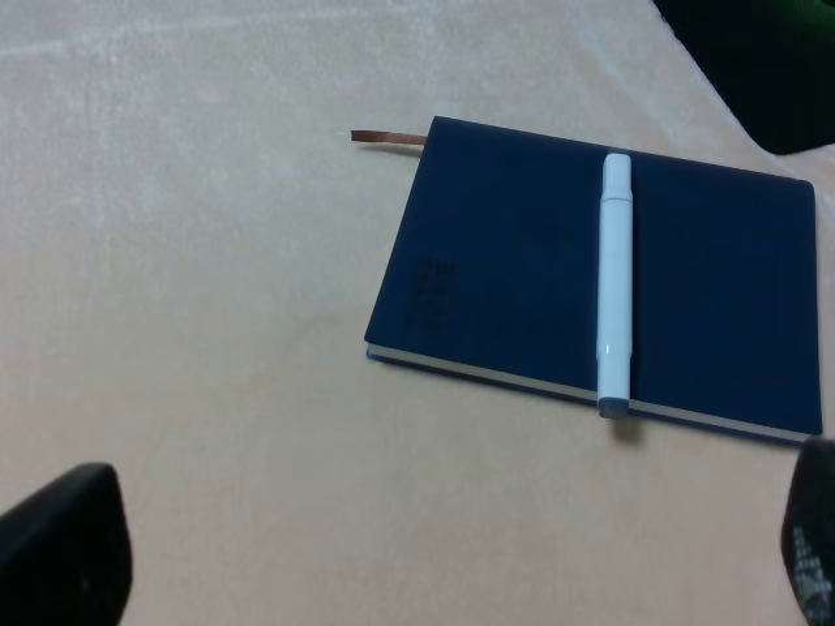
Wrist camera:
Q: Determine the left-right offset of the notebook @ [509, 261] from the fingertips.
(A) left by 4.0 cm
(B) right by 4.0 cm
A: B
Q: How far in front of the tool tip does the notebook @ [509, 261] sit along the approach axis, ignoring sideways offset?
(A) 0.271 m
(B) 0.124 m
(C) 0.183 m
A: A
